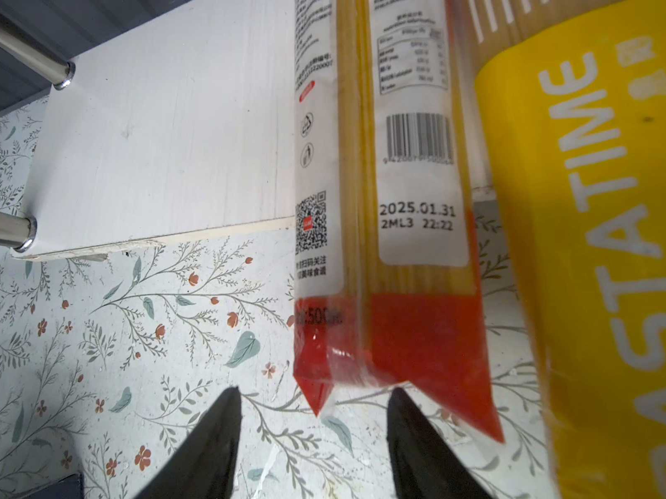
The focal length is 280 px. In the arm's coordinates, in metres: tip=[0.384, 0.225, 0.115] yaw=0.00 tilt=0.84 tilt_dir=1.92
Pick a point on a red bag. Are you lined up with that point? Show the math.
Red bag: at (404, 337)
Going straight down, the gripper lands at: (328, 393)
Gap right in the image: about 0.031 m
Gap up in the image: about 0.019 m
Image right, in the arm's axes = (cos(yaw), sin(yaw)) = (cos(0.00), sin(0.00)) = (1.000, 0.000)
Image up, in the arm's axes = (-sin(yaw), cos(yaw)) = (0.000, 1.000)
Move = gap right * image right + gap up * image up = 0.031 * (1.000, 0.000) + 0.019 * (0.000, 1.000) = (0.031, 0.019) m
Target = tip + move = (0.384, 0.225) + (0.031, 0.019) = (0.415, 0.244) m
Distance to move = sqrt(0.031^2 + 0.019^2) = 0.036 m
Lined up (within 0.02 m)? 0.036 >= 0.02, so no
